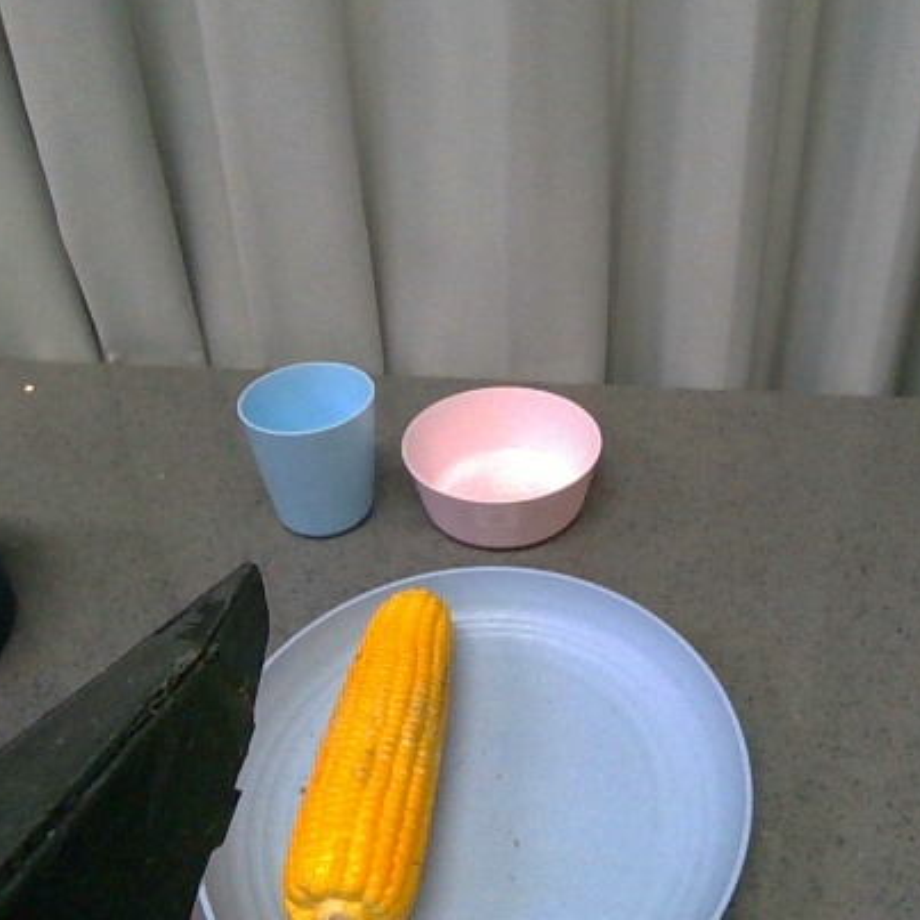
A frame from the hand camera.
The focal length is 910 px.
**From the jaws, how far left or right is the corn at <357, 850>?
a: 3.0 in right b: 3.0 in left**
b

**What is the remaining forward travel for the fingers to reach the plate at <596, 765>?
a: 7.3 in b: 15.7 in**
a

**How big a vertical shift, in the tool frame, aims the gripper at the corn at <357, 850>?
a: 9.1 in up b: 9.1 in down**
b

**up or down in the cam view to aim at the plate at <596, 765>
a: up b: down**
b

